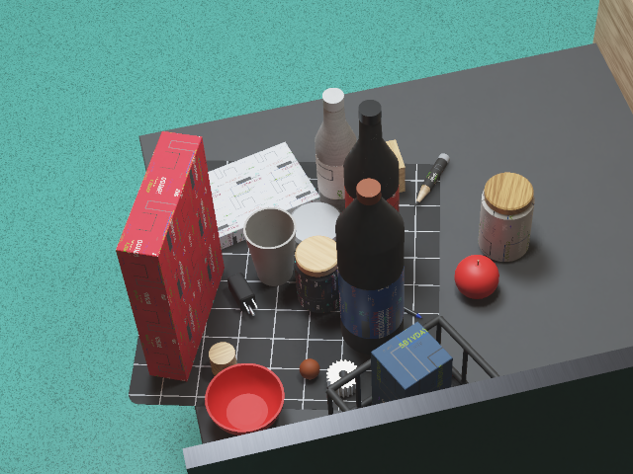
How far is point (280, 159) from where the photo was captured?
2074mm

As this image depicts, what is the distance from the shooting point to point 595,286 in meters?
1.940

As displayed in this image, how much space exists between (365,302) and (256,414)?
0.216 meters

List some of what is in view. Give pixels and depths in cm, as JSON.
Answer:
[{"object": "jar", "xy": [316, 274], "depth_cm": 185.7}, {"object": "box", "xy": [172, 255], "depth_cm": 170.7}]

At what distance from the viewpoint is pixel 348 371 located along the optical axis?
184.5 cm

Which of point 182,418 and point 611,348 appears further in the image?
point 182,418

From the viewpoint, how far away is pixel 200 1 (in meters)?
3.340

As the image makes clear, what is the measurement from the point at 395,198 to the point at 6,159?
4.691 feet

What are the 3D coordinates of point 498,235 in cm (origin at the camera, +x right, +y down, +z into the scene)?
(25.8, -0.2, 192.2)

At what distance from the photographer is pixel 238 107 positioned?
3118 millimetres

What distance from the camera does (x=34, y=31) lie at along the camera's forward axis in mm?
3303

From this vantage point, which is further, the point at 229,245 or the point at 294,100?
the point at 294,100

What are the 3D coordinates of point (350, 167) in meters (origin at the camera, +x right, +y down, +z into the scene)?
(0.046, -0.094, 1.834)

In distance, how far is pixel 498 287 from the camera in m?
1.947

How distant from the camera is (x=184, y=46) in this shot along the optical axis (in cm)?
324.6

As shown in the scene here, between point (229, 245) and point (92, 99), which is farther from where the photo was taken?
point (92, 99)

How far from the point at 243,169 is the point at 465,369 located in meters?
0.487

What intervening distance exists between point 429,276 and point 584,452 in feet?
2.250
